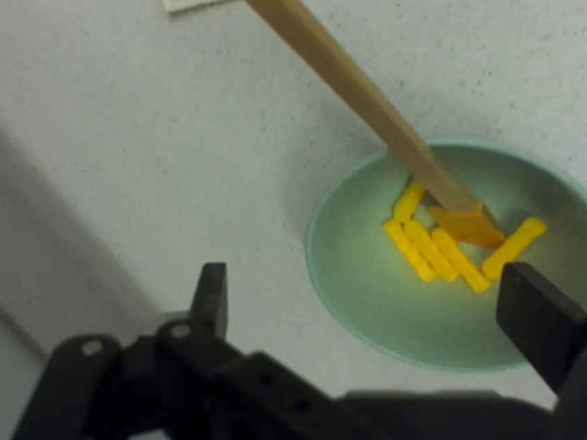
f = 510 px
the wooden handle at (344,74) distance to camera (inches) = 8.0
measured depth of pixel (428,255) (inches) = 14.5
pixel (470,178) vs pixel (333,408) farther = pixel (470,178)
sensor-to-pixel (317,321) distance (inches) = 18.6
